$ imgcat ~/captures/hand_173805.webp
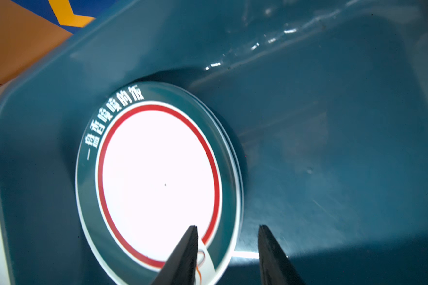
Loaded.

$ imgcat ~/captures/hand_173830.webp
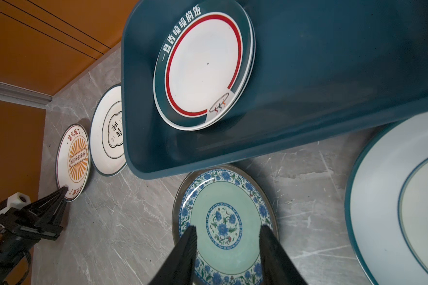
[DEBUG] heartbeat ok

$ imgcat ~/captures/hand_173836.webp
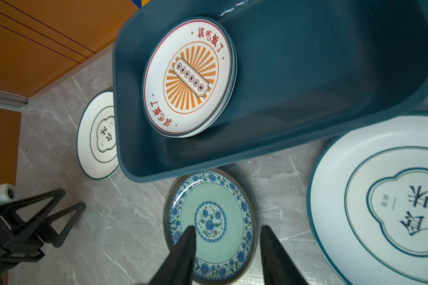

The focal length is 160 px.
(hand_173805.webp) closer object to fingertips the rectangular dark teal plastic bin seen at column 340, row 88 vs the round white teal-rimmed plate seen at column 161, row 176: the round white teal-rimmed plate
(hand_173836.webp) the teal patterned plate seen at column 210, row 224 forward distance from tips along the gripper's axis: 10.5cm
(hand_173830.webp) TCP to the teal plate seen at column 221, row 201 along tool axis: 10.2cm
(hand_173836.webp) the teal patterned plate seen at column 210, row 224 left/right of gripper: left
